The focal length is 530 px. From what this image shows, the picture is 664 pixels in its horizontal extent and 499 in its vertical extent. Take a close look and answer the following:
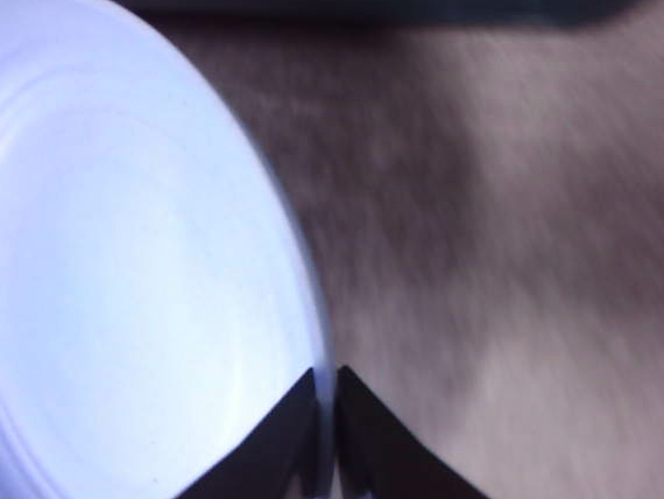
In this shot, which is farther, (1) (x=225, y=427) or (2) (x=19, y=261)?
(2) (x=19, y=261)

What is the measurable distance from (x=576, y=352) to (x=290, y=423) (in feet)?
0.259

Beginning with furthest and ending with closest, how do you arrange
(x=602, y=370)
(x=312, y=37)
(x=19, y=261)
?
1. (x=19, y=261)
2. (x=312, y=37)
3. (x=602, y=370)

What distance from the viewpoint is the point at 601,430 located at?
13.2 centimetres

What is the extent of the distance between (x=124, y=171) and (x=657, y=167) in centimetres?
13.6

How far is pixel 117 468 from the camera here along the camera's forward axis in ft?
0.564

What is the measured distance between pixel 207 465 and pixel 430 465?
9.1cm

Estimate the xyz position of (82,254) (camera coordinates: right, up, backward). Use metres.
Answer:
(-0.079, -0.002, -0.166)

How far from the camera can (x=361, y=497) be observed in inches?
3.21

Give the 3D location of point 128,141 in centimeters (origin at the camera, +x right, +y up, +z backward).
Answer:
(-5.7, 3.0, -14.8)

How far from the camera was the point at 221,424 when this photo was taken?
0.480 feet

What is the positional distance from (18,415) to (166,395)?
2.97 inches

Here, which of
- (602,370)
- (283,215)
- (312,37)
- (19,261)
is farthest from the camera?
(19,261)

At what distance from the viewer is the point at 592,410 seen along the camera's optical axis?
132 millimetres

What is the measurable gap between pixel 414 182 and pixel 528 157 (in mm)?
30

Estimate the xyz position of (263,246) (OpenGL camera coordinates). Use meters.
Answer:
(-0.017, 0.001, -0.132)

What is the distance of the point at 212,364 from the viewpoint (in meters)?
0.146

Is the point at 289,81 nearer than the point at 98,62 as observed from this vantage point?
No

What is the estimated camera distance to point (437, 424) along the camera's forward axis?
0.503 feet

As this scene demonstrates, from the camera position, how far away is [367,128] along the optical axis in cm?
15.3

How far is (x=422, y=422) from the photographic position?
6.12 inches

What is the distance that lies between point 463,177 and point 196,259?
7.5cm
